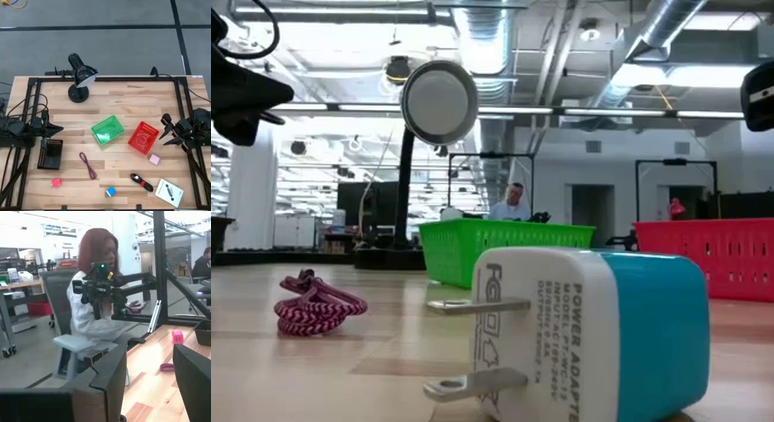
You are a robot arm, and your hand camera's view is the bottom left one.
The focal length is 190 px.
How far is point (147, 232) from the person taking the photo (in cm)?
432.8

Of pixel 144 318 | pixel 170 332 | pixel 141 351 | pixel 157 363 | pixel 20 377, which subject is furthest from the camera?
pixel 20 377

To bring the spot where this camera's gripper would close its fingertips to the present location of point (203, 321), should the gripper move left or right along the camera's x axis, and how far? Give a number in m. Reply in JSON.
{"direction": "right", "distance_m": 0.322}

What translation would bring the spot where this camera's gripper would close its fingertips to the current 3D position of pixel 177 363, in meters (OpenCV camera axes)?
(0.011, 0.005, -0.013)

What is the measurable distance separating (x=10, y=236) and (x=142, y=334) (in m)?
4.660

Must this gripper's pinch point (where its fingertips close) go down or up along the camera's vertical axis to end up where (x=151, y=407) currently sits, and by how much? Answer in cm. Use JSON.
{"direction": "down", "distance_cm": 15.3}

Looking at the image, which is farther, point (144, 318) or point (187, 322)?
point (144, 318)

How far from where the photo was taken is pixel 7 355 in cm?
280.1

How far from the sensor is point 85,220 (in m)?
4.756

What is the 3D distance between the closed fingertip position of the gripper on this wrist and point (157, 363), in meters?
0.425

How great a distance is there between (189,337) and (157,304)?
20.3cm

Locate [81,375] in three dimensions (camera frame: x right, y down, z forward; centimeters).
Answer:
(-0.8, 2.1, 6.8)

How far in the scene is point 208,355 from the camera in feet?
1.641

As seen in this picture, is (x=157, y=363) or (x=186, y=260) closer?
(x=157, y=363)

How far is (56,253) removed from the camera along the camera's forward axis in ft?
15.905

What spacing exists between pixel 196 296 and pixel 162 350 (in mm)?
291

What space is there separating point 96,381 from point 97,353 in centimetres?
45.0

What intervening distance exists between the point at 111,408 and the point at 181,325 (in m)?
0.770

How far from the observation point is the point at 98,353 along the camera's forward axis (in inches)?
19.80

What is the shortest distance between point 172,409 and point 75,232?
16.724 feet

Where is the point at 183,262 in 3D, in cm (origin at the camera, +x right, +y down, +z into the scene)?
(173.1, -119.9, 404.9)

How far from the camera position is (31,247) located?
4640 mm

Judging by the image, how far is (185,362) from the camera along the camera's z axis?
83 millimetres

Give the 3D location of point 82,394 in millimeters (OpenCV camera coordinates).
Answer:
(-5, 16, 40)

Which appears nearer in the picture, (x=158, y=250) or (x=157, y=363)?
(x=157, y=363)

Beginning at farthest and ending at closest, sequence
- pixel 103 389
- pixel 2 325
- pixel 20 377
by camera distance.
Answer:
1. pixel 2 325
2. pixel 20 377
3. pixel 103 389

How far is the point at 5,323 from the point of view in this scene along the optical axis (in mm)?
2809
